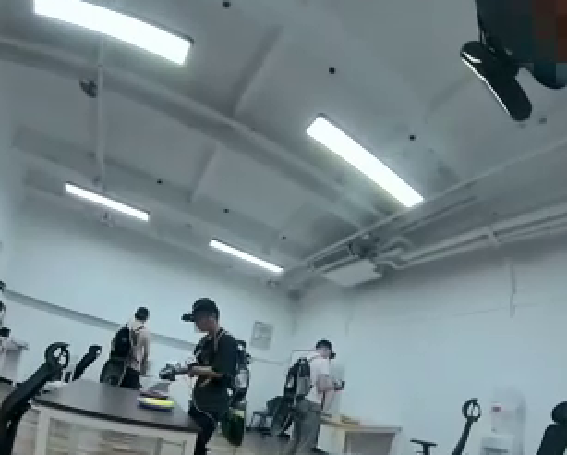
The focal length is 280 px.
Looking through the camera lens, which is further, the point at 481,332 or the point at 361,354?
the point at 361,354

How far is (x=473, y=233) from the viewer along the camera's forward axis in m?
2.42

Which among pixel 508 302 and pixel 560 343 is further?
pixel 508 302

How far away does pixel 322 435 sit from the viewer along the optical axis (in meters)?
3.28

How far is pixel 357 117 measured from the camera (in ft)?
9.46

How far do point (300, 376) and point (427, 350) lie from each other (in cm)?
157.1

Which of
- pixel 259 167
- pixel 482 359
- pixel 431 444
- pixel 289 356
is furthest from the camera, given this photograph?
pixel 289 356

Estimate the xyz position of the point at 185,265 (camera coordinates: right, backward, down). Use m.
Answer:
(-1.777, -5.000, 0.623)

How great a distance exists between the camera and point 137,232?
4.81 m

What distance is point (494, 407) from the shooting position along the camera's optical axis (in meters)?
1.69

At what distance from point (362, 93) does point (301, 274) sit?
3.34m

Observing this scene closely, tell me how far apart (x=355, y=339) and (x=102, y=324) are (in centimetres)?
412.5

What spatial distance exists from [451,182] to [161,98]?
3.29 metres

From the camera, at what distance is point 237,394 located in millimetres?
1796

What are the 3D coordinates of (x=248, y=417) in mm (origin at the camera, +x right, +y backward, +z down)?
(-736, -4289, 3387)

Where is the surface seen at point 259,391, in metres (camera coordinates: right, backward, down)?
(-0.526, -4.659, 3.045)

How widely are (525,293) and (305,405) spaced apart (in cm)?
258.1

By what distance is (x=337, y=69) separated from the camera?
2.53 metres

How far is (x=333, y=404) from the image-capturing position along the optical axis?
11.521ft

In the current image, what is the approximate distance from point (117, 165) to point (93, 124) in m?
0.73

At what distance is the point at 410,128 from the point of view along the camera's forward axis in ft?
9.18

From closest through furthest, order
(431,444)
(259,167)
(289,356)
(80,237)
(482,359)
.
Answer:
(431,444)
(482,359)
(259,167)
(80,237)
(289,356)

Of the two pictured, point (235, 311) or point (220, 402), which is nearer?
point (220, 402)
